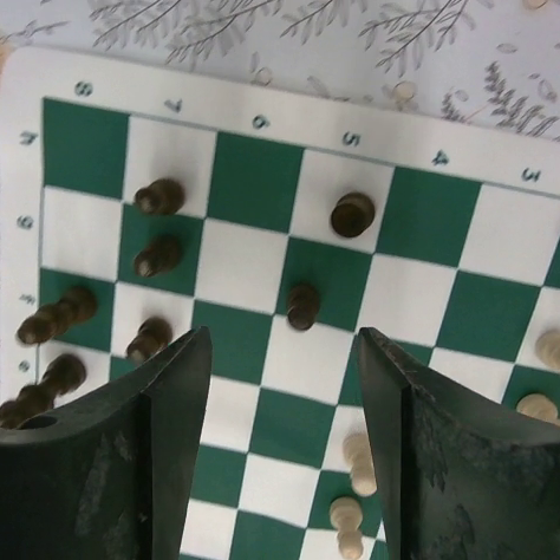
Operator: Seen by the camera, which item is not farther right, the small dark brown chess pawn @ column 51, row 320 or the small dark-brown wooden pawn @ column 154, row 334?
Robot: the small dark brown chess pawn
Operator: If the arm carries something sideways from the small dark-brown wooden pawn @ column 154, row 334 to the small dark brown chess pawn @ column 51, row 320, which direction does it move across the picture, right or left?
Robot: left
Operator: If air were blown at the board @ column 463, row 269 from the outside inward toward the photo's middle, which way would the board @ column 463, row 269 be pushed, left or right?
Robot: left
